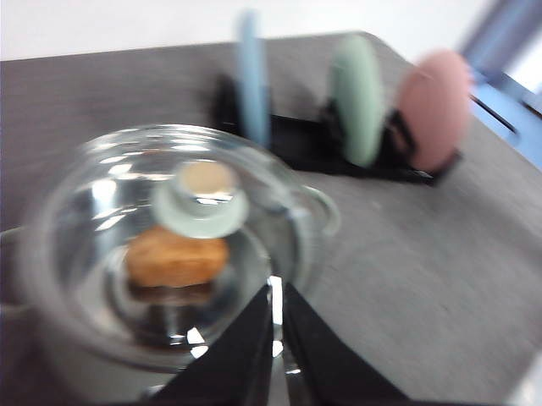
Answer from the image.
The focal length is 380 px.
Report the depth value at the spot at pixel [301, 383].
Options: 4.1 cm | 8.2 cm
8.2 cm
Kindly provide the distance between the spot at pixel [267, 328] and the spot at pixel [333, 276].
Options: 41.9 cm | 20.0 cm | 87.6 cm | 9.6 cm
41.9 cm
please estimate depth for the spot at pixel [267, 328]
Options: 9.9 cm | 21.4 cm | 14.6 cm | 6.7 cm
9.9 cm
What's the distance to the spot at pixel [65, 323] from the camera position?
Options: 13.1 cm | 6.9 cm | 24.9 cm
24.9 cm
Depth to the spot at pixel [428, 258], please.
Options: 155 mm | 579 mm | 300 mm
579 mm
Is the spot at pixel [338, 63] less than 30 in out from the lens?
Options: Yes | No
Yes
